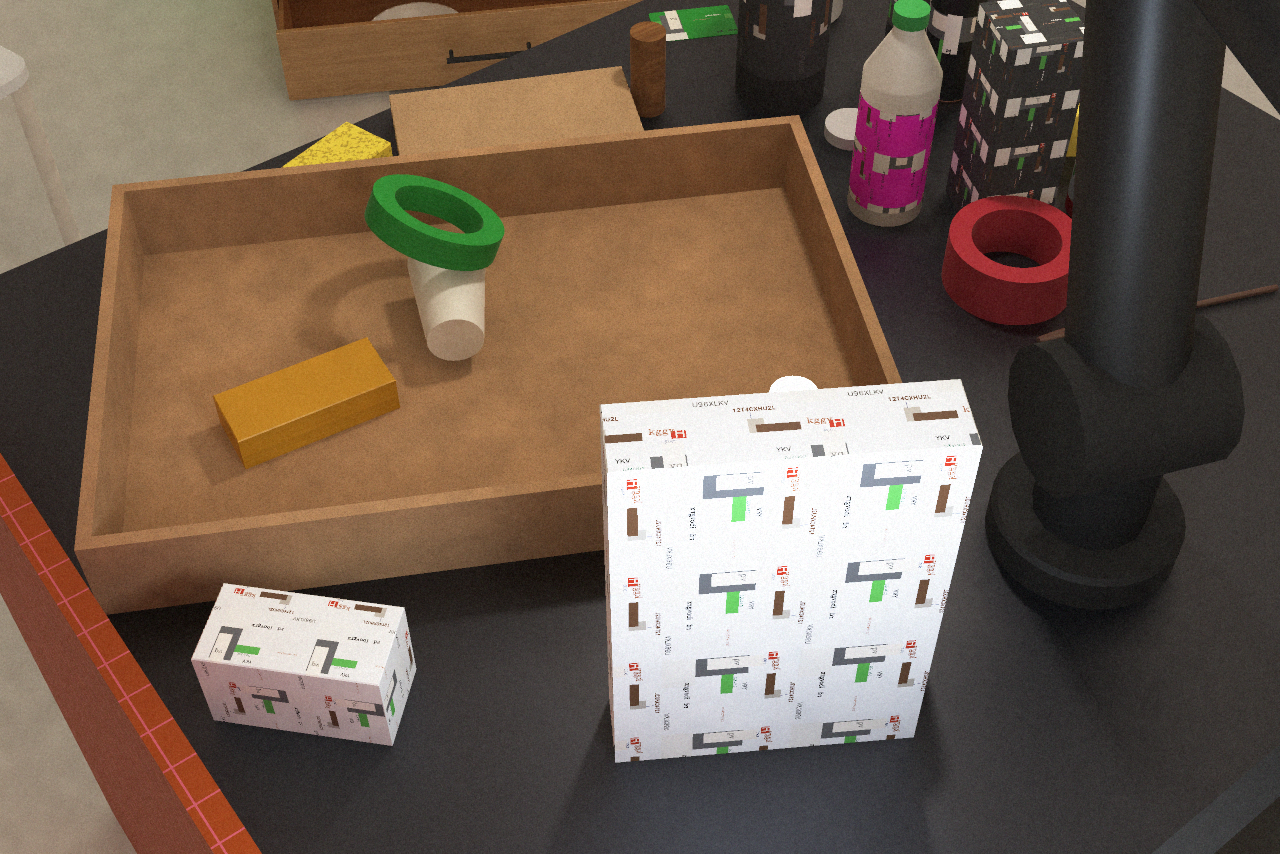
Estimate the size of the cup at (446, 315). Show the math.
Real span ≈ 7.3 cm
Edges: (446, 269), (446, 359)
Apparent span = 359 − 269 = 90 px
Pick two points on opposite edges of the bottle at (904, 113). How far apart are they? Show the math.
Real span ≈ 6.6 cm
Edges: (858, 106), (935, 118)
Apparent span = √((935 − 858)² + (118 − 106)²) = 78 px
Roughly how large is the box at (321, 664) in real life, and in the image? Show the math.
Real span ≈ 14.5 cm
Edges: (196, 647), (413, 678)
Apparent span = √((413 − 196)² + (678 − 647)²) = 219 px
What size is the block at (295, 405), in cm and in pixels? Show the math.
Real span ≈ 13.4 cm
Edges: (226, 433), (387, 369)
Apparent span = √((387 − 226)² + (433 − 369)²) = 173 px
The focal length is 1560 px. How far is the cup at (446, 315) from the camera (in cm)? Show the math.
Depth = focal length × real span / apparent span = 1560 × 7.3 / 90 = 126.5 cm
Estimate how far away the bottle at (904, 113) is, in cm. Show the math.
Depth = focal length × real span / apparent span = 1560 × 6.6 / 78 = 132.0 cm
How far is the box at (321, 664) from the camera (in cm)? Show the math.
Depth = focal length × real span / apparent span = 1560 × 14.5 / 219 = 103.3 cm
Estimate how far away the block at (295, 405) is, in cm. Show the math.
Depth = focal length × real span / apparent span = 1560 × 13.4 / 173 = 120.8 cm
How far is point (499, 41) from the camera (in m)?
2.917
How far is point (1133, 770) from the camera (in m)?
1.029
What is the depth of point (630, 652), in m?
0.940
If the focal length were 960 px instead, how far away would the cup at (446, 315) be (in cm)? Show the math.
Depth = focal length × real span / apparent span = 960 × 7.3 / 90 = 77.9 cm
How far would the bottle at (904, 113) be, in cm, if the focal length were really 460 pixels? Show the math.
Depth = focal length × real span / apparent span = 460 × 6.6 / 78 = 38.9 cm
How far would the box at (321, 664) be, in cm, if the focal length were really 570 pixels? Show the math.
Depth = focal length × real span / apparent span = 570 × 14.5 / 219 = 37.7 cm
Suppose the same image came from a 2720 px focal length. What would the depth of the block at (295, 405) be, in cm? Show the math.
Depth = focal length × real span / apparent span = 2720 × 13.4 / 173 = 210.7 cm
